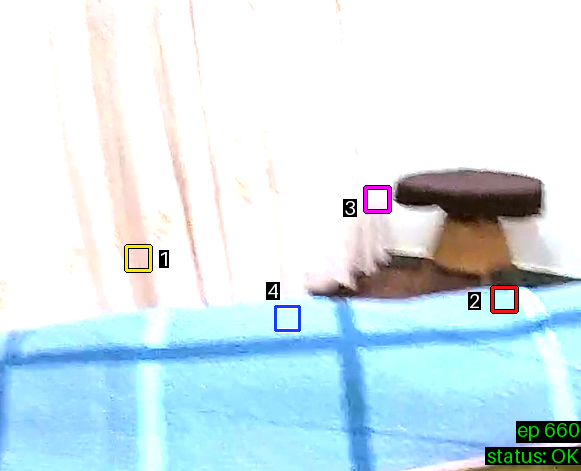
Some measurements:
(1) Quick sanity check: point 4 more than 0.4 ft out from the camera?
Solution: Yep.
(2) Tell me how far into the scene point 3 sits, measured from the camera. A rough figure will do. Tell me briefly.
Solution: From the viewpoint of this photo, point 3 is 8 ft away.
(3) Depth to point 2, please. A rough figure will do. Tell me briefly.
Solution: The camera sees point 2 at a depth of 1 ft.
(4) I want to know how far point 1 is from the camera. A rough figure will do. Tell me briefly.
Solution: The camera sees point 1 at a depth of 4 ft.
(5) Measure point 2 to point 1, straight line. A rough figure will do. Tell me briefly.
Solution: The distance of point 2 from point 1 is about 4 ft.
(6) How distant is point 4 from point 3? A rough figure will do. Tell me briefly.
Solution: distance from point 3 to point 4 is roughly 7 ft
